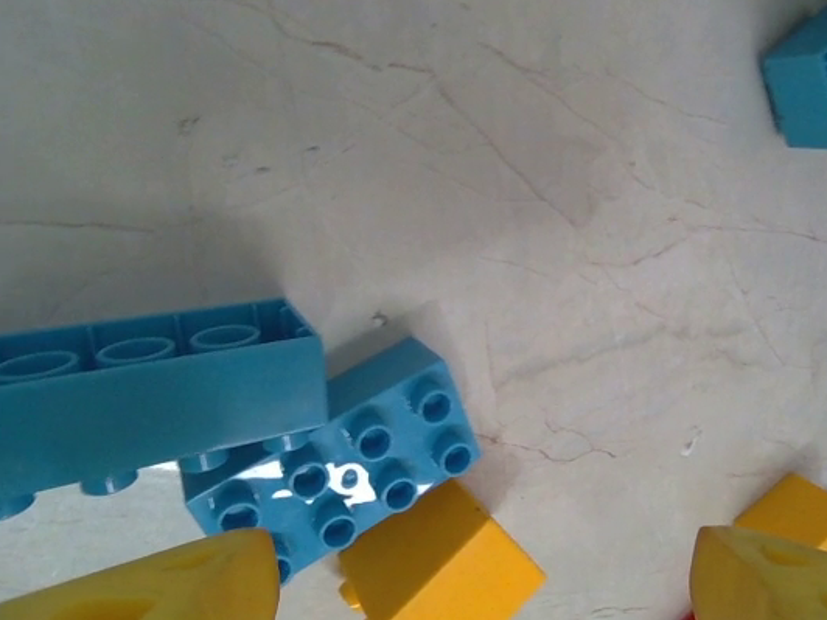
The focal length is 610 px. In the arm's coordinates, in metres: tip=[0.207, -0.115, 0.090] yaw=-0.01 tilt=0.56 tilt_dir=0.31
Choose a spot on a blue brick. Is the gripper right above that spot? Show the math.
Blue brick: pixel (101, 401)
Going straight down, the gripper lands at: (359, 430)
Gap right in the image ≈ -0.046 m
Gap up in the image ≈ 0.021 m
Image right, in the arm's axes = (cos(yaw), sin(yaw)) = (cos(-0.01), sin(-0.01)) = (1.000, -0.010)
Image up, in the arm's axes = (-sin(yaw), cos(yaw)) = (0.010, 1.000)
Move = gap right × image right + gap up × image up = -0.046 × (1.000, -0.010) + 0.021 × (0.010, 1.000) = (-0.046, 0.021) m
Goal = tip + move = (0.207, -0.115) + (-0.046, 0.021) = (0.161, -0.094) m
Length of the move = √((-0.046)² + 0.021²) = 0.051 m
Lined up (within 0.02 m)? 0.051 ≥ 0.02, so no
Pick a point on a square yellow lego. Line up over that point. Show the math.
Square yellow lego: pixel (436, 577)
Going straight down, the gripper lands at: (359, 430)
Gap right in the image ≈ 0.013 m
Gap up in the image ≈ -0.038 m
Image right, in the arm's axes = (cos(yaw), sin(yaw)) = (cos(-0.01), sin(-0.01)) = (1.000, -0.010)
Image up, in the arm's axes = (-sin(yaw), cos(yaw)) = (0.010, 1.000)
Move = gap right × image right + gap up × image up = 0.013 × (1.000, -0.010) + (-0.038) × (0.010, 1.000) = (0.013, -0.038) m
Goal = tip + move = (0.207, -0.115) + (0.013, -0.038) = (0.220, -0.153) m
Length of the move = √(0.013² + (-0.038)²) = 0.040 m
Already lined up (within 0.02 m)? 0.040 ≥ 0.02, so no
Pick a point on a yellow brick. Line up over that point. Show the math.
Yellow brick: pixel (802, 513)
Going straight down, the gripper lands at: (359, 430)
Gap right in the image ≈ 0.187 m
Gap up in the image ≈ -0.085 m
Image right, in the arm's axes = (cos(yaw), sin(yaw)) = (cos(-0.01), sin(-0.01)) = (1.000, -0.010)
Image up, in the arm's axes = (-sin(yaw), cos(yaw)) = (0.010, 1.000)
Move = gap right × image right + gap up × image up = 0.187 × (1.000, -0.010) + (-0.085) × (0.010, 1.000) = (0.186, -0.087) m
Goal = tip + move = (0.207, -0.115) + (0.186, -0.087) = (0.393, -0.202) m
Length of the move = √(0.186² + (-0.087)²) = 0.205 m
Already lined up (within 0.02 m)? 0.205 ≥ 0.02, so no
